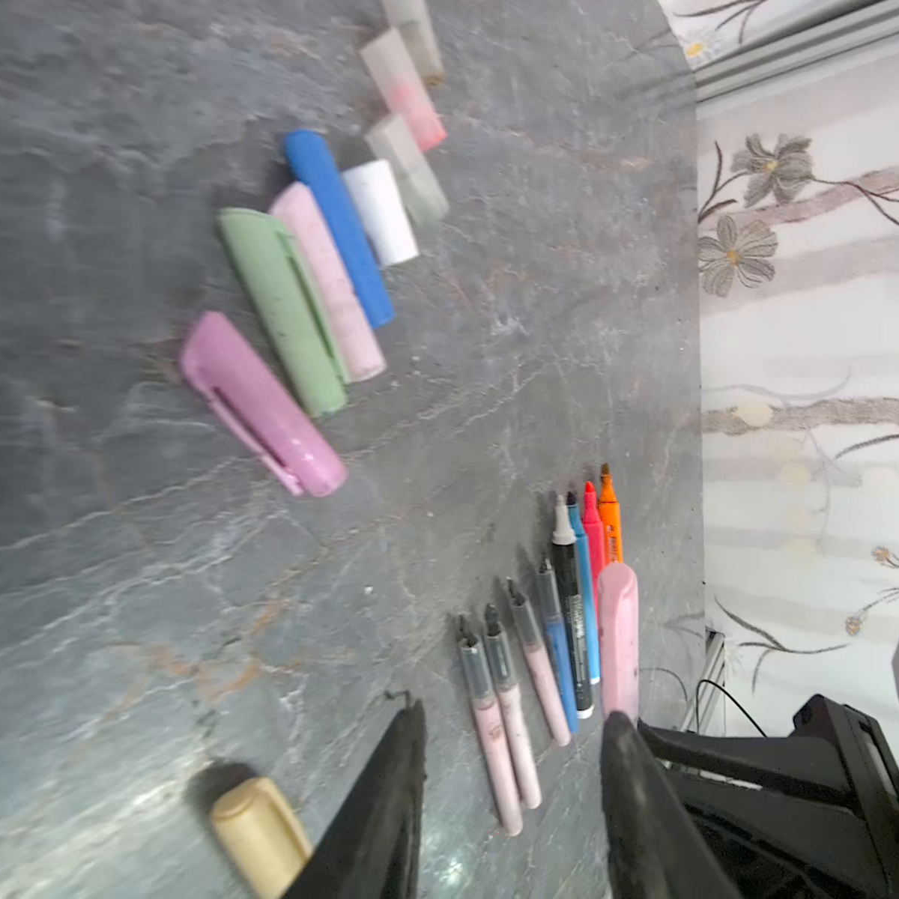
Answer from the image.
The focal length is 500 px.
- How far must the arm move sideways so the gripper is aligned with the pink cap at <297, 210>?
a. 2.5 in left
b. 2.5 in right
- a
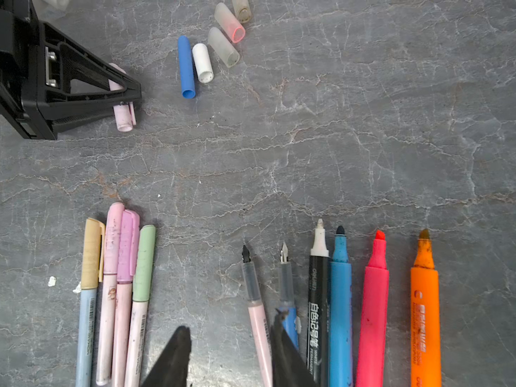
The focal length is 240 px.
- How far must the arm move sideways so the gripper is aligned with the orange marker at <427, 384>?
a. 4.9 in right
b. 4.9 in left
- a
